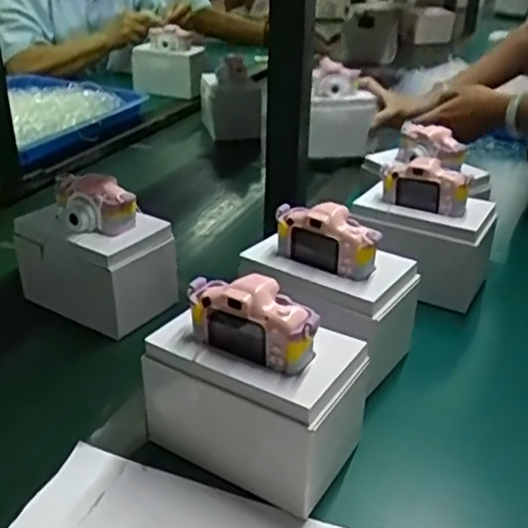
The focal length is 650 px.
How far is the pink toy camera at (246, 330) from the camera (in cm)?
45.7
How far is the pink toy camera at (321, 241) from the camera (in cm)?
56.9
